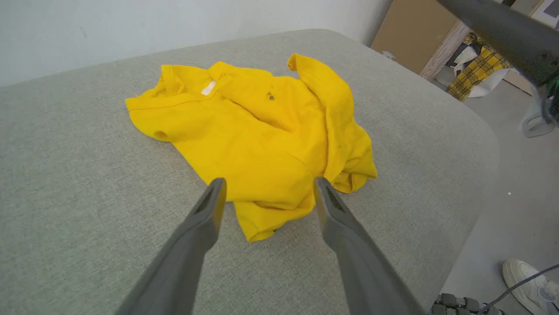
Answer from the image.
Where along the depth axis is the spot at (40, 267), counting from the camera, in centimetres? About 13.1 centimetres.
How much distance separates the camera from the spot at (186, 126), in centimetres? About 20.3 centimetres.
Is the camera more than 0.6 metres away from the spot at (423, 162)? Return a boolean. False
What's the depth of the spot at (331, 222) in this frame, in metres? About 0.079 metres.
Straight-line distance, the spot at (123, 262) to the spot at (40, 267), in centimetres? About 5.1 centimetres.
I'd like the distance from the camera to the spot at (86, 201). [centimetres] About 16.2 centimetres.
